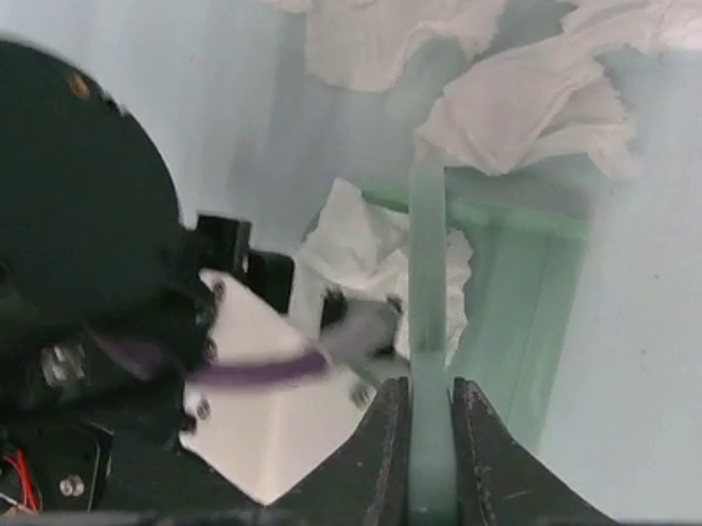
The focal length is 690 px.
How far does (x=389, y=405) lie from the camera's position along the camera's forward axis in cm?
12.4

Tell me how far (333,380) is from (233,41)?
0.813ft

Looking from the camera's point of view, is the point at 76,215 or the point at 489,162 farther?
the point at 489,162

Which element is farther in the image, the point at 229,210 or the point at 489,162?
the point at 229,210

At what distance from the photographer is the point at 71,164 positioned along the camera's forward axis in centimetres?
13.9

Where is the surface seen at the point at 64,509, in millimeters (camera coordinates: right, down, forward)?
(-177, 152, 435)

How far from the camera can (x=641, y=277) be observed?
0.283m

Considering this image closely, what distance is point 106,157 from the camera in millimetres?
144

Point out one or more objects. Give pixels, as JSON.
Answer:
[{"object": "thin green sweeper blade", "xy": [428, 271]}]

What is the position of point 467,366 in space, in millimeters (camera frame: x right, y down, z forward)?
(54, 49, 322)

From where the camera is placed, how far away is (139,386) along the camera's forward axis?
0.722 feet

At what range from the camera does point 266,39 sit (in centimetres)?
37.1

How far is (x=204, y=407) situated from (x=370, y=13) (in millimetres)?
213

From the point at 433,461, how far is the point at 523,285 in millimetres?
218

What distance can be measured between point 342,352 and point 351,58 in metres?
0.201

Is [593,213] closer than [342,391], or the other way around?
[342,391]

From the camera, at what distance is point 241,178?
14.97 inches

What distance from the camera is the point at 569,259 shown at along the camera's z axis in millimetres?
298
